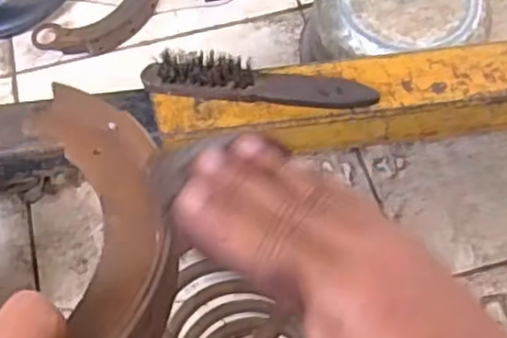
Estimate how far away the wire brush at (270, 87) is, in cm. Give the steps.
Edge pixels: (141, 72), (376, 90)
True span across the line of sight: about 23.6 cm
Span in pixels = sqrt((376 - 141)^2 + (90 - 72)^2) = 236 px
Focal length: about 680 px
Depth = focal length * true span / span in pixels = 680 * 23.6 / 236 = 68.0 cm
